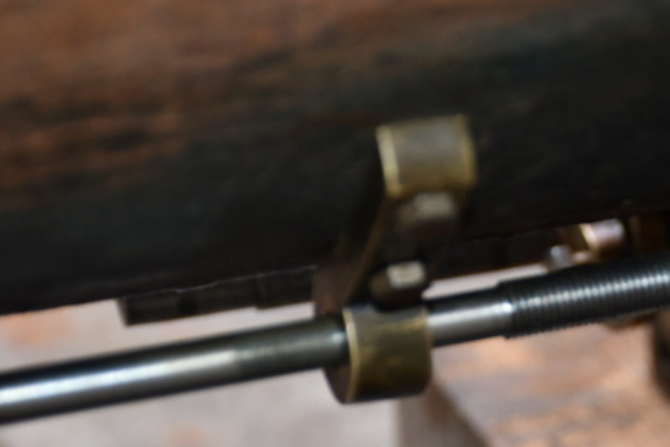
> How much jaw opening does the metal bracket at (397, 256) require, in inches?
approximately 0.4 inches
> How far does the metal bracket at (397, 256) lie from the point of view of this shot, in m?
approximately 0.317 meters
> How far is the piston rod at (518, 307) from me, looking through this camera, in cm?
approximately 32.5 centimeters
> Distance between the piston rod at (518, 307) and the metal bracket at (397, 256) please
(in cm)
approximately 1.6 centimeters
